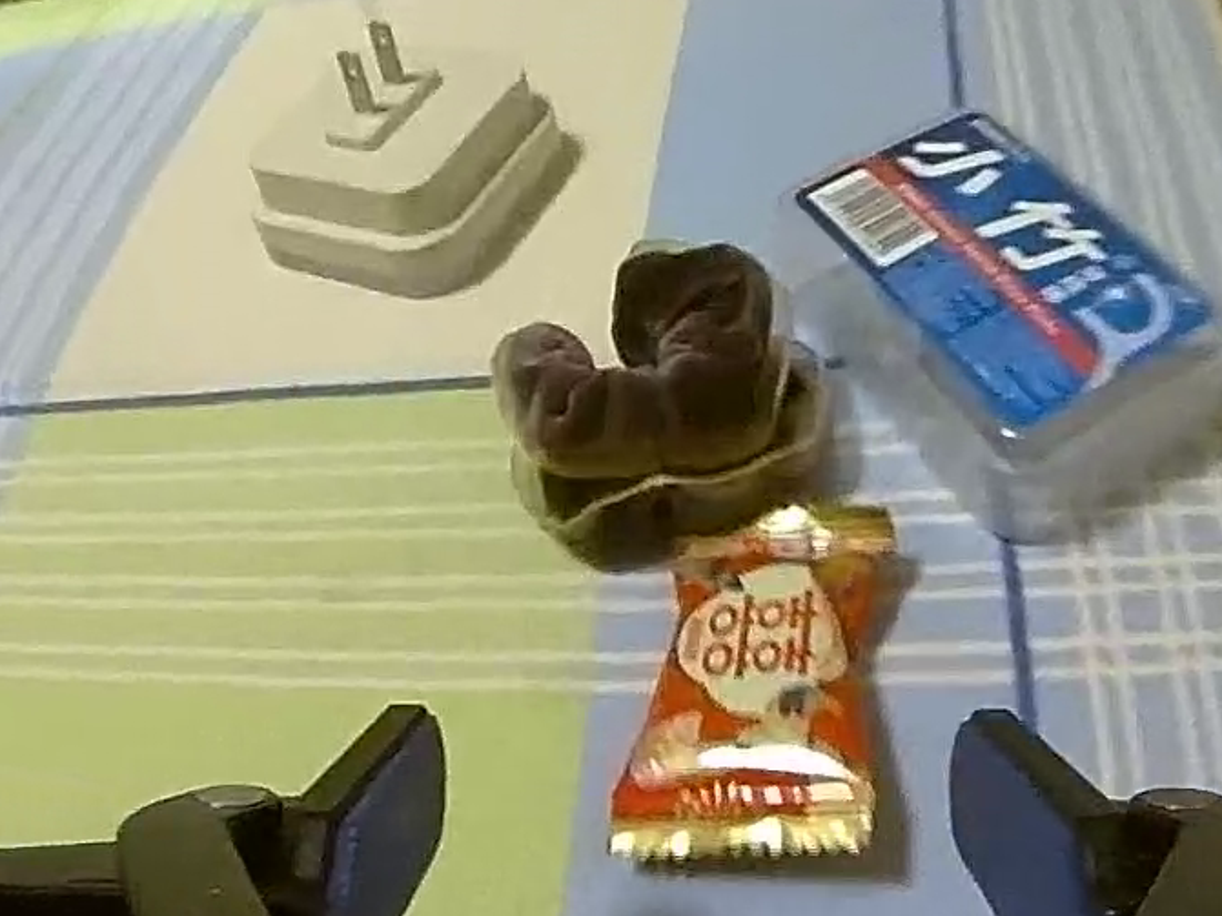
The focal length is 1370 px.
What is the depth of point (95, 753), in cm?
23.9
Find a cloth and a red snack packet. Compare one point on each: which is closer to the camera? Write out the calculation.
Cloth: pixel (175, 501), depth ~ 28.2 cm
Red snack packet: pixel (753, 756), depth ~ 20.7 cm
Depths: 20.7 < 28.2
Closer: red snack packet
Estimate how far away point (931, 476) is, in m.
0.261
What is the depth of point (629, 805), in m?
0.209
